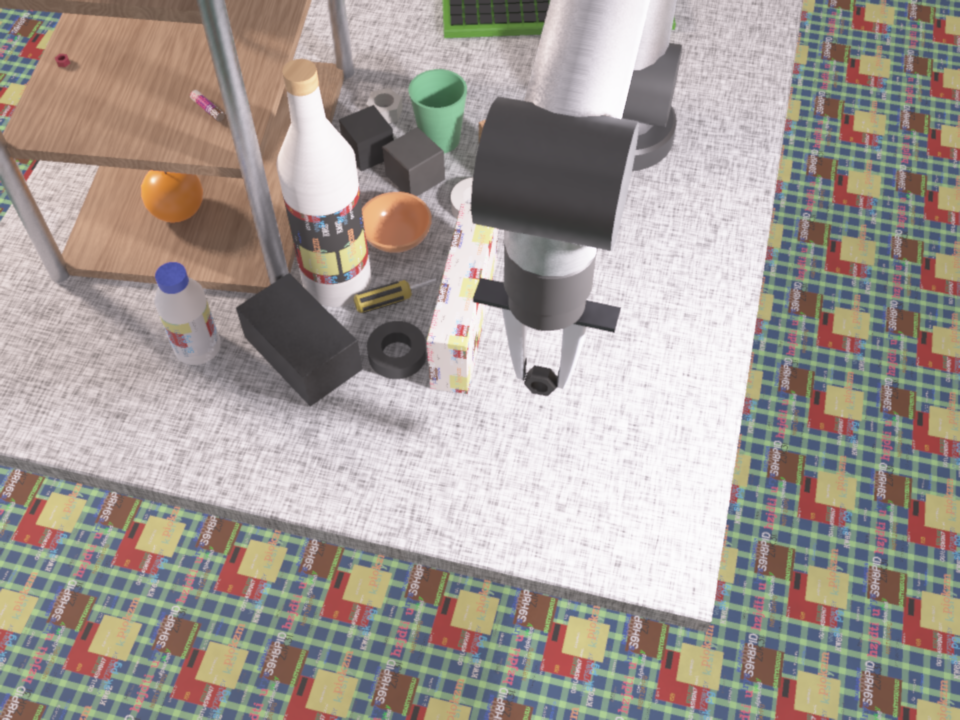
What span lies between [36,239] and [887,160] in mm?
1987

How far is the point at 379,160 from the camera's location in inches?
53.26

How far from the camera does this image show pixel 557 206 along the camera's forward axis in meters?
0.775

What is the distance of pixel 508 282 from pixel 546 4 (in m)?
0.732

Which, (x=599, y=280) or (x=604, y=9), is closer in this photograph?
(x=604, y=9)

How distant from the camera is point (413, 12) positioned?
59.42 inches

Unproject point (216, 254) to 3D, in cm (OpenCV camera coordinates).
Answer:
(-29.2, -11.7, 126.4)

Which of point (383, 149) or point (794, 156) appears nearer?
point (383, 149)

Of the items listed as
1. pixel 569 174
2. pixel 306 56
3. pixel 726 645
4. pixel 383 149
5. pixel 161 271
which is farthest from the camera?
pixel 726 645

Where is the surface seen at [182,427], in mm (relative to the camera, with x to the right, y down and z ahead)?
(-302, 68, 1156)

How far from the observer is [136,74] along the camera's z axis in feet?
3.797

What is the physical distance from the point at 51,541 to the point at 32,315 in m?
0.961

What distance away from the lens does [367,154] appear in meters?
1.334

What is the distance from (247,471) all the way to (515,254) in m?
0.423

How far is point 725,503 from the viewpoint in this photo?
110.4 centimetres

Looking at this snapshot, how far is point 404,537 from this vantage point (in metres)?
1.086

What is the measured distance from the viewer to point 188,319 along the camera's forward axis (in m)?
1.135

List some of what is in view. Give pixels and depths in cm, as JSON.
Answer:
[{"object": "bowl", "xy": [396, 221], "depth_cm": 130.2}, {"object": "box", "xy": [300, 339], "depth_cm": 114.8}]
